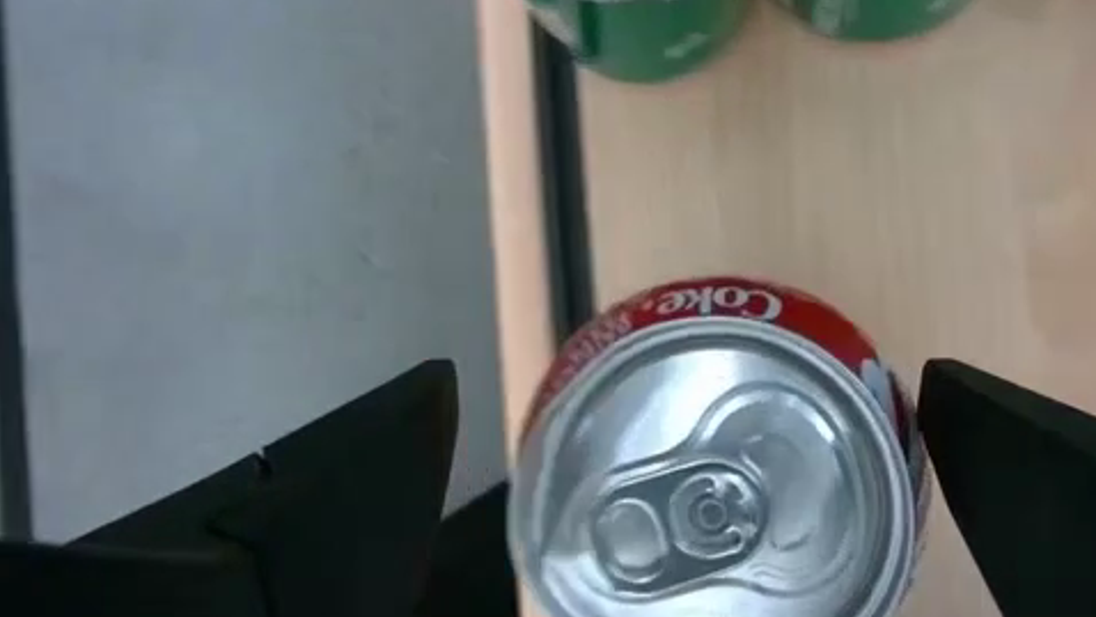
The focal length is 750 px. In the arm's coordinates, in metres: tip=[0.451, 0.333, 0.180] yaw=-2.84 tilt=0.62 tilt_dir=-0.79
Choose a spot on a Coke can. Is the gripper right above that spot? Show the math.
Coke can: at (718, 501)
Where the gripper would land: (690, 392)
Gap right in the image: about 0.007 m
Gap up in the image: about -0.014 m
Image right, in the arm's axes = (cos(yaw), sin(yaw)) = (cos(-2.84), sin(-2.84)) = (-0.955, -0.297)
Image up, in the arm's axes = (-sin(yaw), cos(yaw)) = (0.297, -0.955)
Move = gap right * image right + gap up * image up = 0.007 * (-0.955, -0.297) + (-0.014) * (0.297, -0.955) = (-0.011, 0.011) m
Target = tip + move = (0.451, 0.333) + (-0.011, 0.011) = (0.440, 0.344) m
Distance to move = sqrt((-0.011)^2 + 0.011^2) = 0.016 m
Lined up (within 0.02 m)? 0.016 < 0.02, so yes
